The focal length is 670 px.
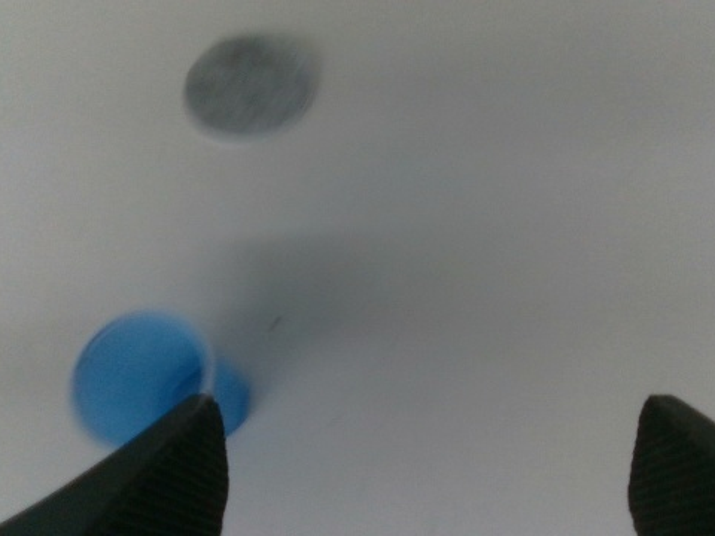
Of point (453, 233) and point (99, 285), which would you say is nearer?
point (453, 233)

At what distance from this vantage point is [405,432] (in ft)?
1.16

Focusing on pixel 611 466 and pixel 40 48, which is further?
pixel 40 48

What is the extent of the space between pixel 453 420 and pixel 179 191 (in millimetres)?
231

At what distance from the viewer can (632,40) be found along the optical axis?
0.42m

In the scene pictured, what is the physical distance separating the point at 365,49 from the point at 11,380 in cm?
30.8

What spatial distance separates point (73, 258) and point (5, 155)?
10.9 cm

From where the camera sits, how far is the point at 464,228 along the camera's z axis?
0.40 meters

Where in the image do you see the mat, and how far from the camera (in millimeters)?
(250,85), 464 millimeters

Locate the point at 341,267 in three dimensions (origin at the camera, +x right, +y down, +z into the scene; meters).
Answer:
(-0.009, 0.000, 0.400)

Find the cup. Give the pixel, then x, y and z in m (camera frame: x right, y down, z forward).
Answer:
[146,377], at (-0.111, 0.058, 0.360)

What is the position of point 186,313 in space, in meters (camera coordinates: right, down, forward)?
(-0.102, 0.027, 0.408)

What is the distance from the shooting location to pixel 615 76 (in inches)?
16.36

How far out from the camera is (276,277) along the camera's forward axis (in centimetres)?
40.6

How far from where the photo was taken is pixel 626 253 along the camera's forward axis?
0.37m

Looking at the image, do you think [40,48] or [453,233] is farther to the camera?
[40,48]

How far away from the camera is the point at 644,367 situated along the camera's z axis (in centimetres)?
34.5

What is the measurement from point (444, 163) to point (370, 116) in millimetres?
62

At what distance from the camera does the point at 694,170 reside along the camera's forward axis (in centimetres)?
38.2
